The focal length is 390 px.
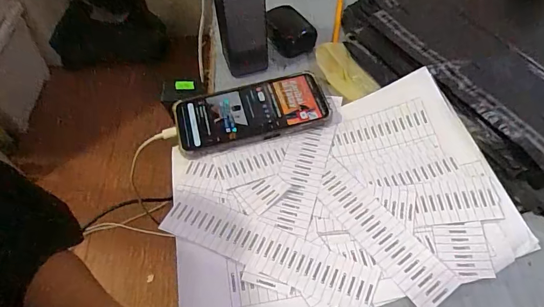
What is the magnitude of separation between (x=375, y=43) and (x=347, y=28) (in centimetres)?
5.8

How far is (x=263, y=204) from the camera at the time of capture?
15.11 inches

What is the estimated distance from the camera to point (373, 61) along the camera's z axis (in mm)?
489

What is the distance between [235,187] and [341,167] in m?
0.113

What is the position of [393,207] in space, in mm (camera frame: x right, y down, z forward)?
(118, 53, 377)

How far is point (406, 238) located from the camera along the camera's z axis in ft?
1.178

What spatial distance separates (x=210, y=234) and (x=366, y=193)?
0.522 ft

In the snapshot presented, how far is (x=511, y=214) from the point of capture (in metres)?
0.365

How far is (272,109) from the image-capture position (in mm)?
446

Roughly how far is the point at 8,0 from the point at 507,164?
170.4cm

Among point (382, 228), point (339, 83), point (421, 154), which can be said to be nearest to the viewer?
point (382, 228)

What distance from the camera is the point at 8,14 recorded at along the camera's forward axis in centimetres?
146.8

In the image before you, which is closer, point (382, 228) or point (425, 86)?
point (382, 228)

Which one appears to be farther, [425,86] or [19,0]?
[19,0]

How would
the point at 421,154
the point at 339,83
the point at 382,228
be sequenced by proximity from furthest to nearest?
1. the point at 339,83
2. the point at 421,154
3. the point at 382,228

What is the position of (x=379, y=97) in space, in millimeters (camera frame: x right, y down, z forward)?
(122, -63, 441)

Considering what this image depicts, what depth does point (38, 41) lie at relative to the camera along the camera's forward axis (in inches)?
60.89

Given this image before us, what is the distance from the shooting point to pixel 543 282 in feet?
1.099

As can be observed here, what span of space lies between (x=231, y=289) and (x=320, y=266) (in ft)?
0.266

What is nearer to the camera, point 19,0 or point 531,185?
point 531,185

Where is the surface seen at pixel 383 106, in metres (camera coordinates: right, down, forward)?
(0.126, -0.052, 0.436)

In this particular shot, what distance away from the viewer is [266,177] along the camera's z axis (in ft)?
1.325

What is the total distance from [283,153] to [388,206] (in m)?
0.121
